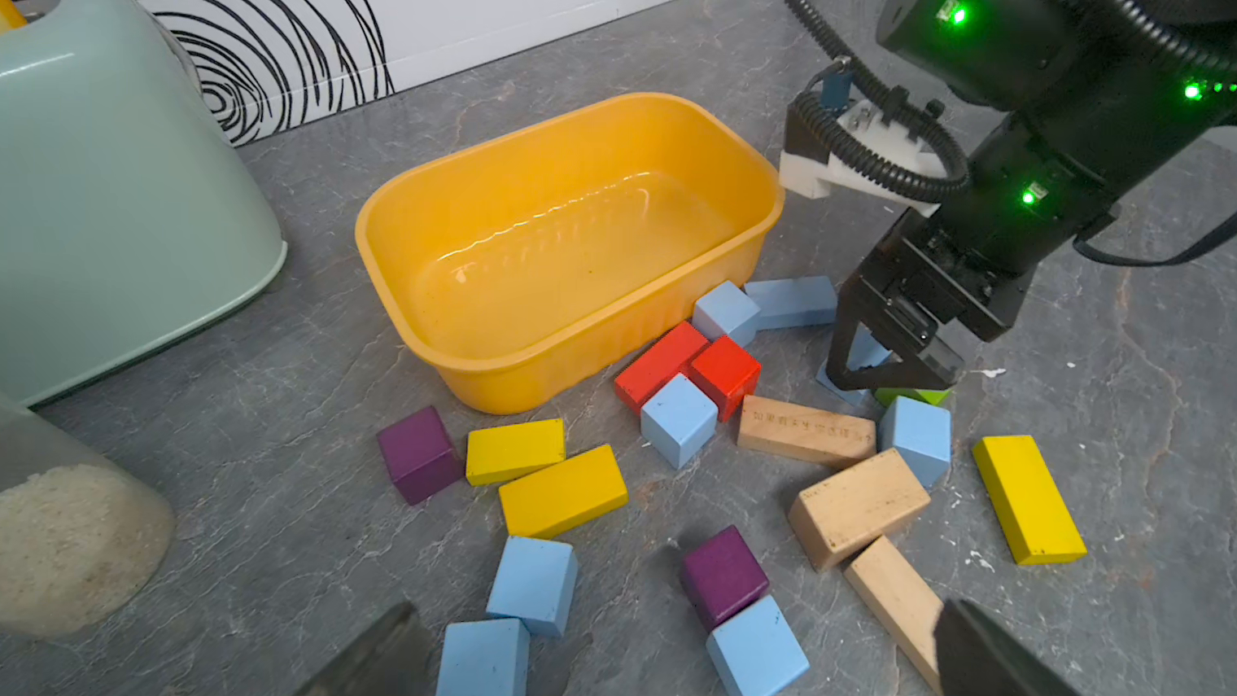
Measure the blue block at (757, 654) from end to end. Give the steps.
Real span ≈ 3.4 cm
Opposite edges: (719, 676), (793, 635)
Span in the image = sqrt((793 - 719)^2 + (676 - 635)^2) = 85 px
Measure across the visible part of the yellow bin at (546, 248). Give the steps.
Real span ≈ 16.6 cm
Opposite edges: (517, 132), (641, 345)
Span in the image = sqrt((641 - 517)^2 + (345 - 132)^2) = 246 px
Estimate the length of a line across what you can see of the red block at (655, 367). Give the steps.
Real span ≈ 6.1 cm
Opposite edges: (623, 400), (695, 328)
Span in the image = sqrt((695 - 623)^2 + (400 - 328)^2) = 102 px
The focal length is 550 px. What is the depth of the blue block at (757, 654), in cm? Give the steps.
Distance = focal length * real span / span in the image = 550 * 3.4 / 85 = 22.0 cm
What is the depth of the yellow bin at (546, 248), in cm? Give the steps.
Distance = focal length * real span / span in the image = 550 * 16.6 / 246 = 37.1 cm
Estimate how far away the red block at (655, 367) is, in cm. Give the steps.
Distance = focal length * real span / span in the image = 550 * 6.1 / 102 = 32.9 cm
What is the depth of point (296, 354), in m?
0.333
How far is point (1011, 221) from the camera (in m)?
0.239
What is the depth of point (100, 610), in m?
0.238
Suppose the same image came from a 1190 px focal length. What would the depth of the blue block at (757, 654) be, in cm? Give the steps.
Distance = focal length * real span / span in the image = 1190 * 3.4 / 85 = 47.6 cm
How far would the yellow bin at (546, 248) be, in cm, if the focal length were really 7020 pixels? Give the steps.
Distance = focal length * real span / span in the image = 7020 * 16.6 / 246 = 473.7 cm
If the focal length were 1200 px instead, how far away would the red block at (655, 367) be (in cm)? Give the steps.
Distance = focal length * real span / span in the image = 1200 * 6.1 / 102 = 71.8 cm
